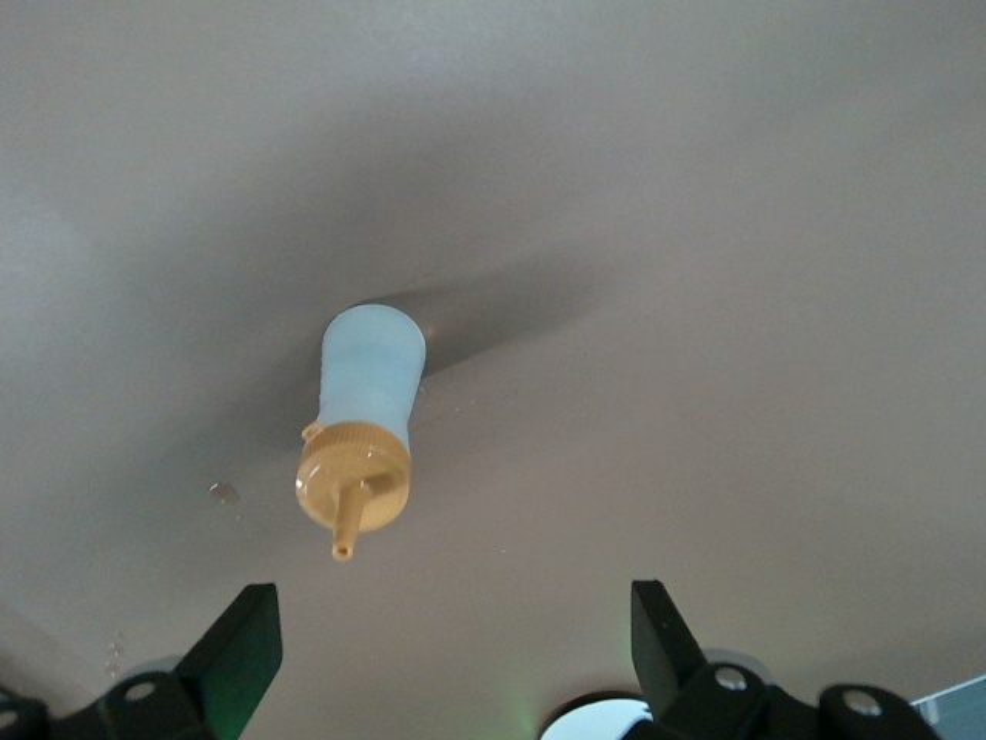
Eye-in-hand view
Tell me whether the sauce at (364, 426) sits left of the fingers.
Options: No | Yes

Yes

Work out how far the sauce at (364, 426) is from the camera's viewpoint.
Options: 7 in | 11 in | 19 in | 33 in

11 in

